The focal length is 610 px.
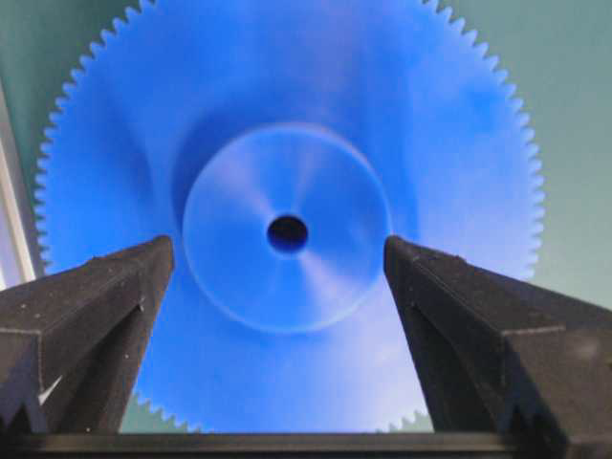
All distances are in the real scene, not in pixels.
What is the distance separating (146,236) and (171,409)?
5.7 cm

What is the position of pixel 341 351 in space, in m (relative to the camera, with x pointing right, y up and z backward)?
(0.014, -0.038, -0.183)

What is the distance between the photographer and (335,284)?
0.564 ft

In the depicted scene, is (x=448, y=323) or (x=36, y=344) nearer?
(x=36, y=344)

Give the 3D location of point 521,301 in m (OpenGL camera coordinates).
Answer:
(0.041, -0.014, -0.109)

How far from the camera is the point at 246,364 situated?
185 mm

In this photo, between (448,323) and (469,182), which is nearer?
(448,323)

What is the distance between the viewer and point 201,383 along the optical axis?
0.19 metres

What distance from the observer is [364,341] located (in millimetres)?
182

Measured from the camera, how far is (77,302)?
0.357 ft

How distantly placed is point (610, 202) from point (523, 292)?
0.10 m

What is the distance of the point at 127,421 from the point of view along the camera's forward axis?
8.46 inches

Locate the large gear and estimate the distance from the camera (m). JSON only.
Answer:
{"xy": [287, 123], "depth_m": 0.164}

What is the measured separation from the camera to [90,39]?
186mm

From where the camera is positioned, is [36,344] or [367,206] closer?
[36,344]

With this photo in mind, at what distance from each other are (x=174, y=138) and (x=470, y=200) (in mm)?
85

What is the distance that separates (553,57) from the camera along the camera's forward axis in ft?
0.61

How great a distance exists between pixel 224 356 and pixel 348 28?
101mm
